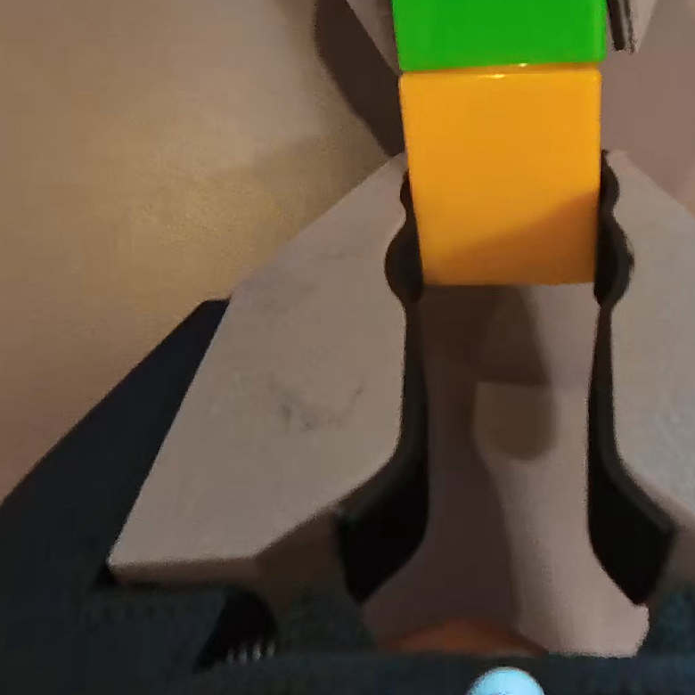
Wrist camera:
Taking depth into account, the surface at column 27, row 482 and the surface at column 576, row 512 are 11.2 centimetres apart.
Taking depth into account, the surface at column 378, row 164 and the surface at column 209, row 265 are 4.4 centimetres apart.
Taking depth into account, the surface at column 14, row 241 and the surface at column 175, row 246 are 3.2 centimetres apart.
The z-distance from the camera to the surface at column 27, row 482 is 8.3 centimetres.
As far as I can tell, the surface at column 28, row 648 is 7.0 centimetres from the camera.
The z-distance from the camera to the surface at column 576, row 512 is 15.8 centimetres.
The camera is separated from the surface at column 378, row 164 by 17.0 centimetres.
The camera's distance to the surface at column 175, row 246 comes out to 17.0 centimetres.
